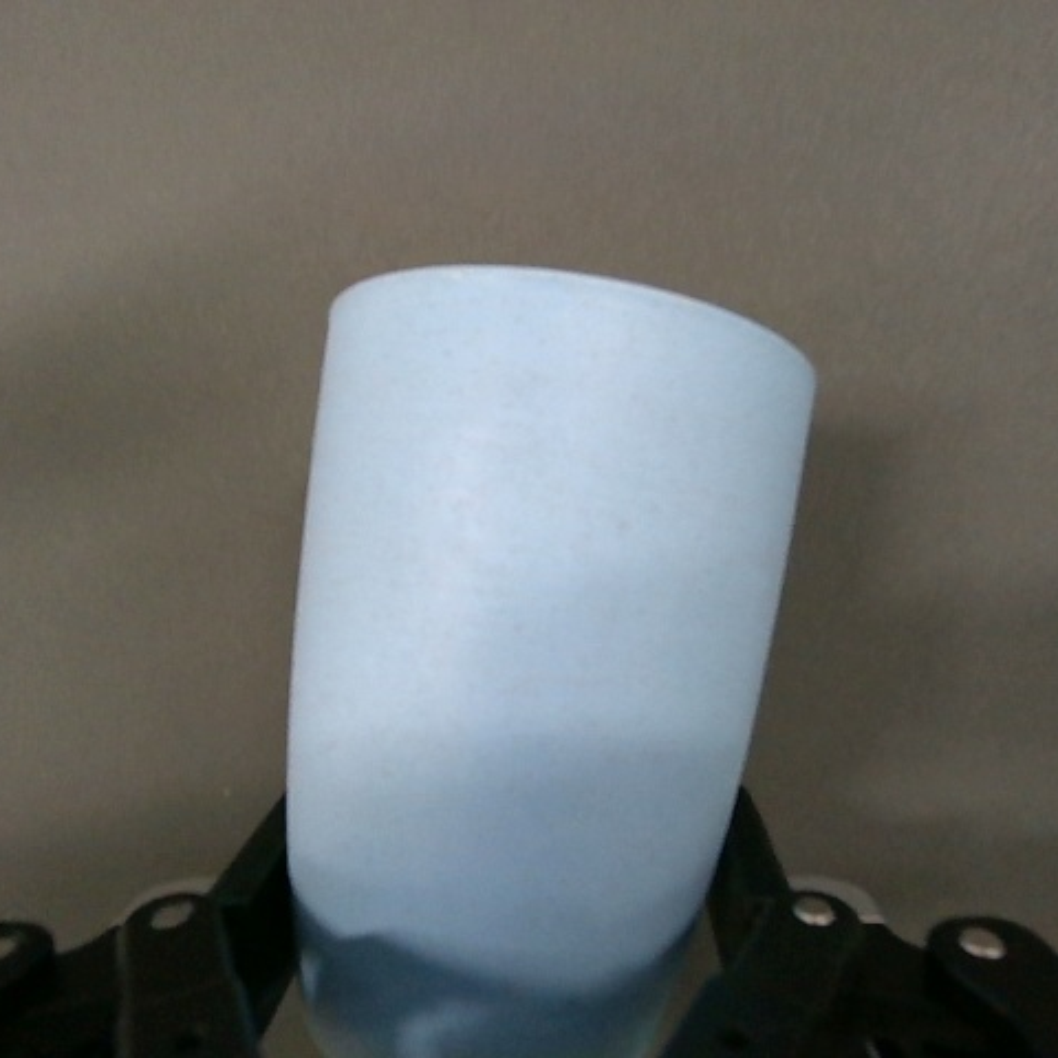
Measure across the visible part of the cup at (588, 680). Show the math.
Real size ≈ 6.6 cm
Edges: (294, 646), (754, 700)
Size in the image = √((754 − 294)² + (700 − 646)²) = 463 px
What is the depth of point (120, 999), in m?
0.09
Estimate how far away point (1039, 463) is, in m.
0.16
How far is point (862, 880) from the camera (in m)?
0.17
